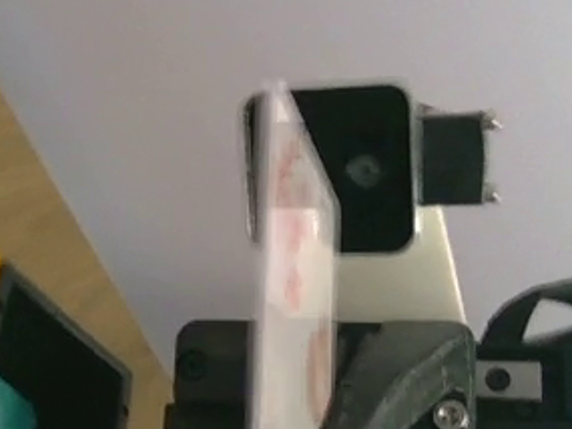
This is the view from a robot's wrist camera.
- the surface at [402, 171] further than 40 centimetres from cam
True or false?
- false
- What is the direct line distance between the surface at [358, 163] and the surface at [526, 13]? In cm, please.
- 48.6 centimetres
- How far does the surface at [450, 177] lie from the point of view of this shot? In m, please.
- 0.199 metres
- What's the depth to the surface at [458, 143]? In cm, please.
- 19.9 centimetres
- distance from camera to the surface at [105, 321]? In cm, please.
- 65.0 centimetres
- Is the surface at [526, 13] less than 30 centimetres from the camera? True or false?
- false
